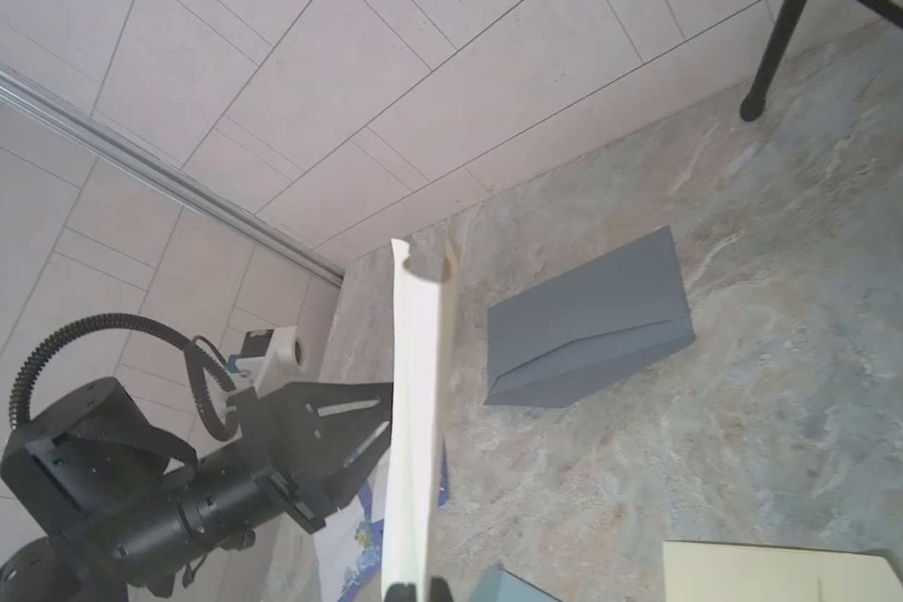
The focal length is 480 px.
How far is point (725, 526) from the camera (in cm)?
35.0
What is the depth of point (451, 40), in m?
0.49
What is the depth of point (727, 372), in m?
0.38
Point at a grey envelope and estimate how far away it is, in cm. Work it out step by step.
Location: (599, 321)
Endpoints: (488, 374), (683, 285)
Span in the image = √((683 - 488)² + (374 - 285)²) = 214 px
Real span ≈ 22.3 cm
Distance from the camera = focal length × real span / span in the image = 480 × 22.3 / 214 = 50.0 cm
